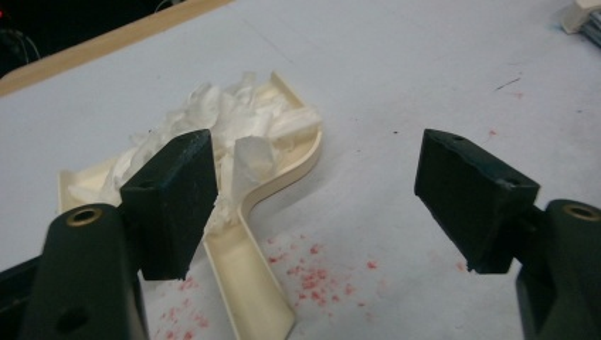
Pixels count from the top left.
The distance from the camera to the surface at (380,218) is 0.181 metres.
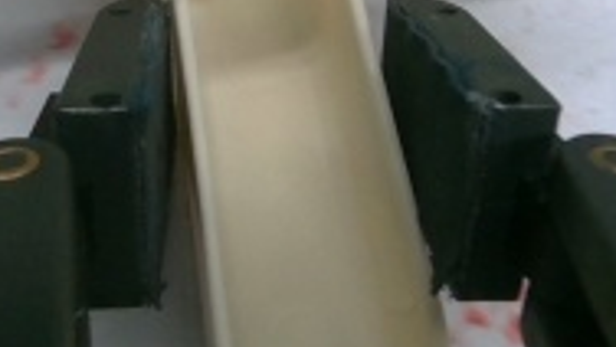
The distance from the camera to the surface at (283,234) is 0.095 metres.
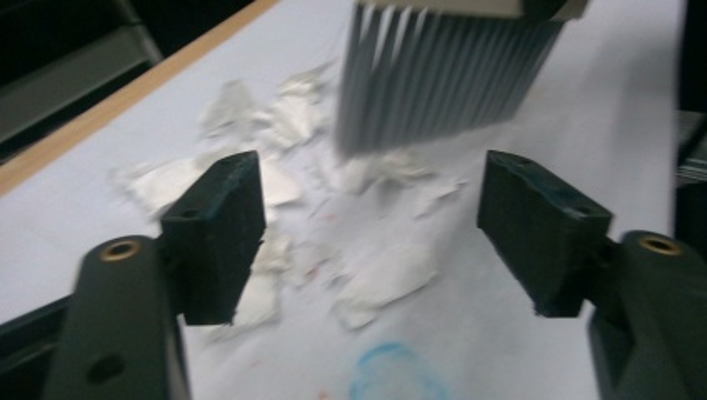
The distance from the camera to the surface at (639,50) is 0.340 metres.
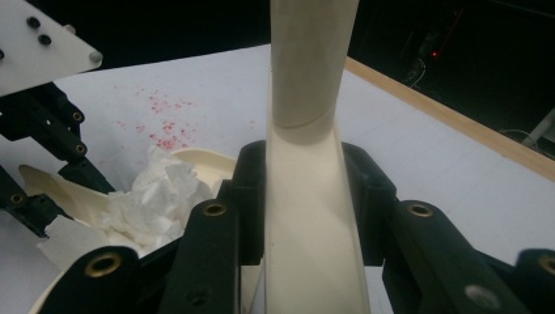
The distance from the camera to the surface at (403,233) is 0.066 metres.
